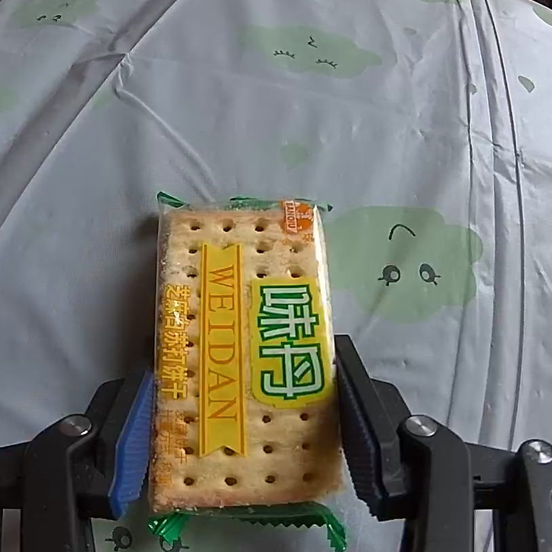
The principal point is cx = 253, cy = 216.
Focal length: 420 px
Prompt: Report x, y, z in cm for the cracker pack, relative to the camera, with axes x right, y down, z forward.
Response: 0.0, 3.0, 10.2

